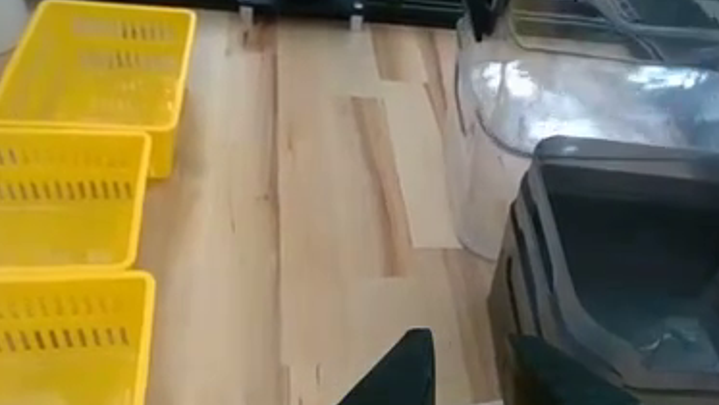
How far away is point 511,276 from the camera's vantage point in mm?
369

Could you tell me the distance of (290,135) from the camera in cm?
51.8

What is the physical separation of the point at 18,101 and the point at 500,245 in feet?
1.13

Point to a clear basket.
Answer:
(673, 87)

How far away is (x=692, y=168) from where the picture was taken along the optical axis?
1.197 ft

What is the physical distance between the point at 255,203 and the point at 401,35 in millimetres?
283

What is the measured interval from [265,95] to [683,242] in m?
0.35

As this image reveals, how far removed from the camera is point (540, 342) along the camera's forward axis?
96 mm

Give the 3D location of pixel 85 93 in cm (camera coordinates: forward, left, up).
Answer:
(52.7, 21.7, 8.6)

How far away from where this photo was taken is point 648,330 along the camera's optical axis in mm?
419

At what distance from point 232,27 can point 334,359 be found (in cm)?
37.3

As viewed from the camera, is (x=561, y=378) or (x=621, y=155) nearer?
(x=561, y=378)

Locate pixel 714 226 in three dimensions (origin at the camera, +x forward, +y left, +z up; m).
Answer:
(0.393, -0.235, -0.016)

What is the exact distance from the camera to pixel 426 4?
673mm

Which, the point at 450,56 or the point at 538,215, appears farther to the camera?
the point at 450,56

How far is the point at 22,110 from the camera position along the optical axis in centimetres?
45.7

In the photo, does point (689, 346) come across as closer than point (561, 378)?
No

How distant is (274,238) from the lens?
17.25 inches
